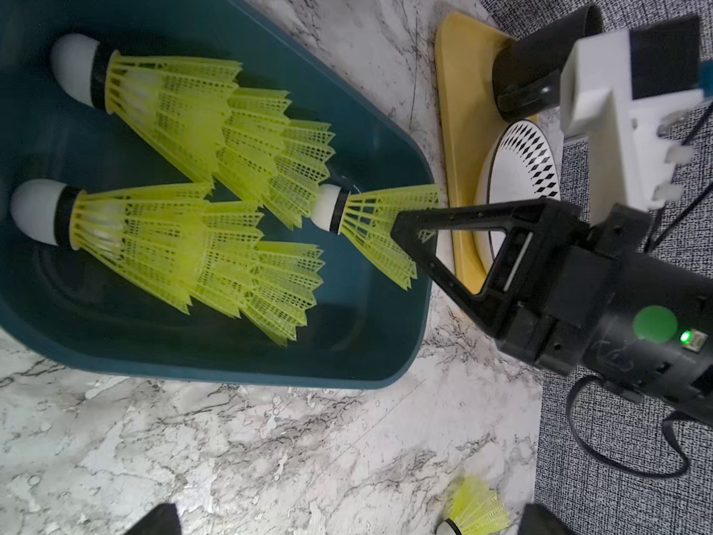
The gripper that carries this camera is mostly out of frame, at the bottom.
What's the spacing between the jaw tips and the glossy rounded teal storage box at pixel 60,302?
0.17 m
